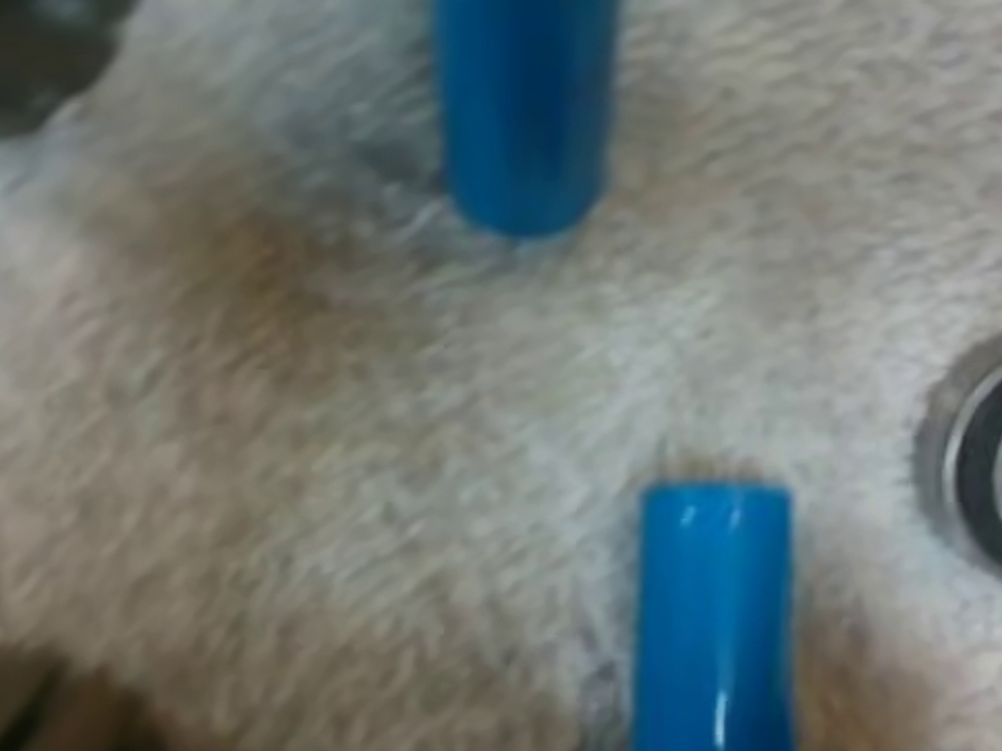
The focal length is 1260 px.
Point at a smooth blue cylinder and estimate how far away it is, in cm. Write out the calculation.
Position in the image: (523, 38)
Opposite edges: (442, 104), (610, 104)
Size in the image = 610 - 442 = 168 px
Real size: about 1.6 cm
Distance from the camera = focal length * real size / size in the image = 1260 * 1.6 / 168 = 12.0 cm
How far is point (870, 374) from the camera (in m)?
0.15
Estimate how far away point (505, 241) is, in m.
0.15
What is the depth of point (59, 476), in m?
0.15
